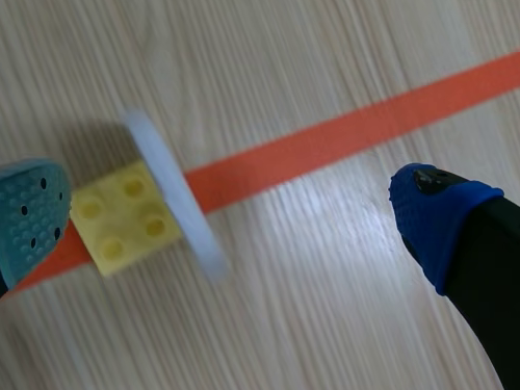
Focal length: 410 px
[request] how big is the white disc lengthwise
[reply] 3.2 inches.
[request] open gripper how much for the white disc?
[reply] 0.5 inches.
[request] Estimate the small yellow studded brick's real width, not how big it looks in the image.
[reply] 1.3 inches.
